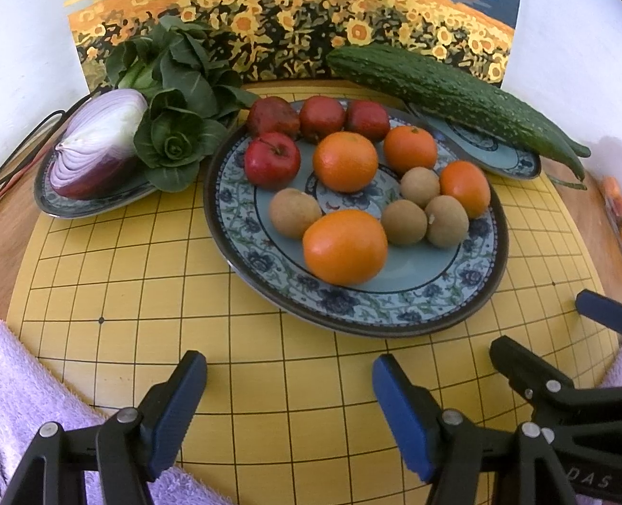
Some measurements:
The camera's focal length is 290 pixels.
How far off is the spot at (322, 252) from the spot at (80, 148)? Use cm. No need to be exact. Reply in plain English.
Answer: The distance is about 15 cm.
How far away does the spot at (107, 96) sit from the point where this was shot? Use cm. No need to be exact. Reply in plain English.
Answer: 14 cm, roughly.
Can you tell how far the spot at (331, 430) is from the camera? Use cm. No need to be exact. Reply in plain English.
Answer: Looks like 10 cm.
Tell me the distance from the viewpoint to the spot at (292, 185). Use cm. No need to be exact. Reply in plain English.
Answer: Its depth is about 17 cm.
Please verify whether the lens is less than 5 cm from the spot at (322, 252). Write 1 for yes and 0 for no.
Answer: 0
How far from the camera would you say the spot at (294, 390) is? Use cm. No need to be exact. Reply in plain English.
Answer: Approximately 11 cm.
